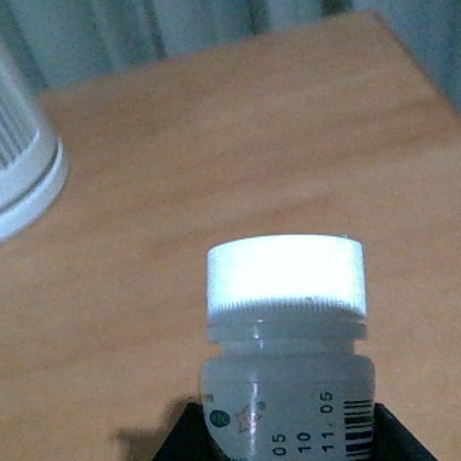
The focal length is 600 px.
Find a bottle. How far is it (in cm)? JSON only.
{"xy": [288, 385], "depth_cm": 8.4}
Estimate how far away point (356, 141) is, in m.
0.365
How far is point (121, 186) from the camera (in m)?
0.383
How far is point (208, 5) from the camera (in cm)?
64.2
